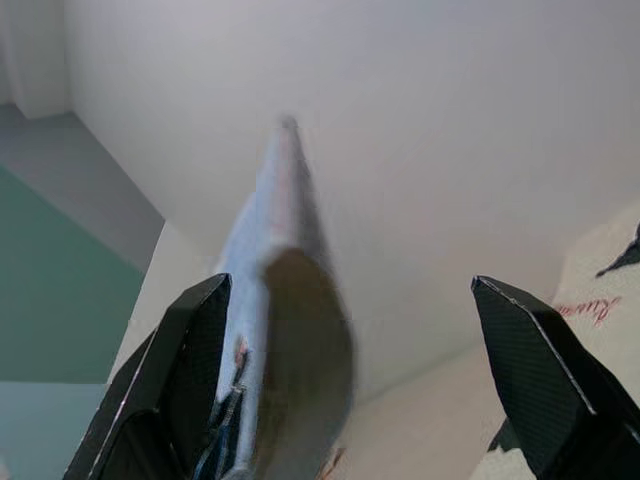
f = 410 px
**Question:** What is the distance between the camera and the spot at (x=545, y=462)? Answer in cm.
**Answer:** 7.5cm

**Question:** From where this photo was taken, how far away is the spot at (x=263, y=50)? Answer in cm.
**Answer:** 86.3cm

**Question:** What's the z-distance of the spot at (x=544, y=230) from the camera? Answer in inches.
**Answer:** 35.4in

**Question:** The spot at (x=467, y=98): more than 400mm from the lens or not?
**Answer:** Yes

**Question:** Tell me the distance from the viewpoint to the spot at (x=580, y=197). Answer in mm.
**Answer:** 842mm

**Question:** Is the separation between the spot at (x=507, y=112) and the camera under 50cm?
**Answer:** No

